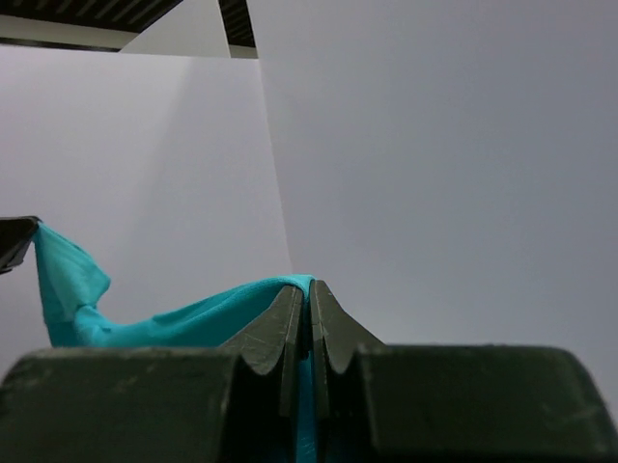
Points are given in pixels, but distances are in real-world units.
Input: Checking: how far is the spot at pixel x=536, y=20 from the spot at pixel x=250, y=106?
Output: 71.1 cm
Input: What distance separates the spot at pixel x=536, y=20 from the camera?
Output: 61.5 cm
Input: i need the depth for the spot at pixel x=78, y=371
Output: 3.2 cm
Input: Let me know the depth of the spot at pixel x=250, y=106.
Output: 108.2 cm
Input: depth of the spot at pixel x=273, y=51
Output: 104.3 cm
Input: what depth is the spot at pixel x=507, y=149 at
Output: 70.5 cm
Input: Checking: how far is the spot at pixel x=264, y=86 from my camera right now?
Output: 110.9 cm
